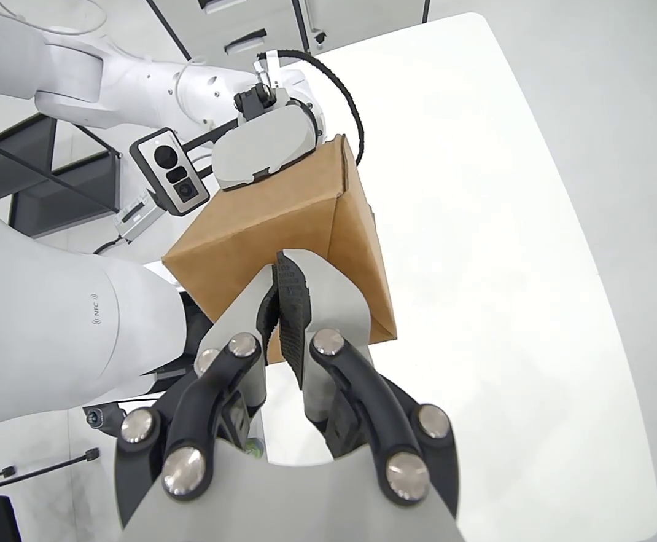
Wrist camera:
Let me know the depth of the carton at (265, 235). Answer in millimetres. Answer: approx. 118 millimetres
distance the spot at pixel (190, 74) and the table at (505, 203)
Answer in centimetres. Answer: approx. 51.7 centimetres
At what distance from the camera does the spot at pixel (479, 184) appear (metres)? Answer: approx. 0.540 metres
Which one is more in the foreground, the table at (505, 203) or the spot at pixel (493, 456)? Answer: the spot at pixel (493, 456)
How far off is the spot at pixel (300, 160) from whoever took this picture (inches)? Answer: approx. 6.0 inches
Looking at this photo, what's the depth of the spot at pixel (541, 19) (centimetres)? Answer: approx. 135.2 centimetres
